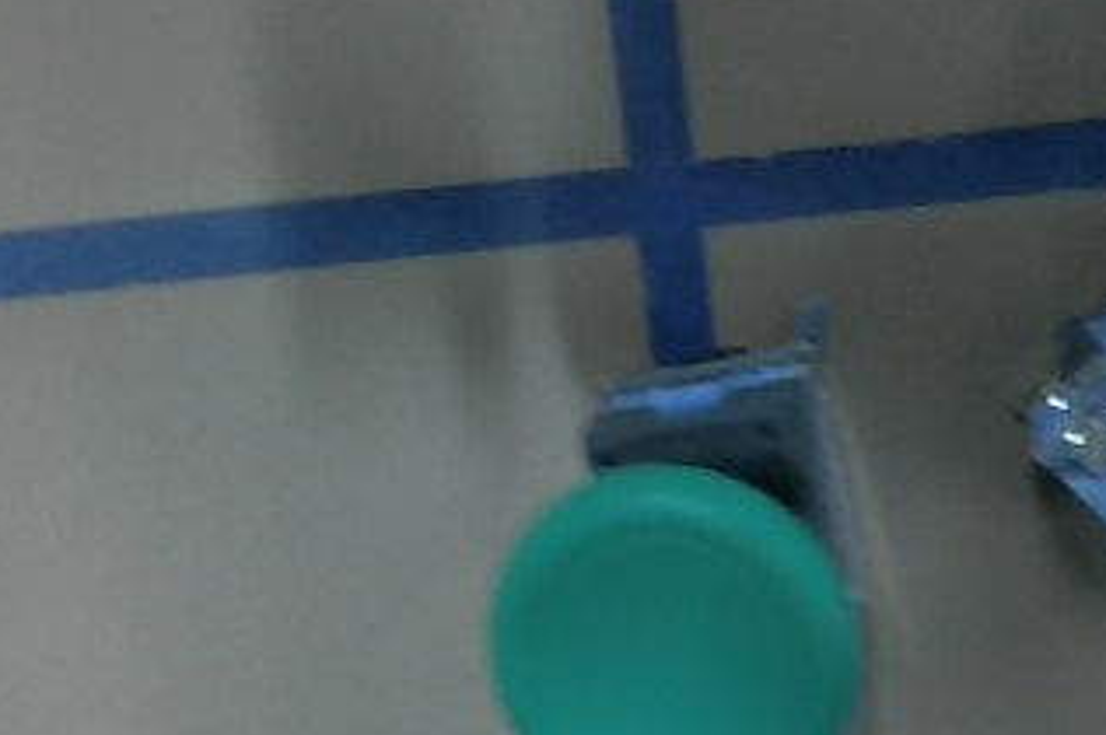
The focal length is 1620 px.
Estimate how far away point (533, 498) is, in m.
0.247
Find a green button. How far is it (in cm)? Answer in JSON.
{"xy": [677, 642], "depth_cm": 16.5}
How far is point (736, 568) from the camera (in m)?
0.163
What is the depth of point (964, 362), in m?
0.242
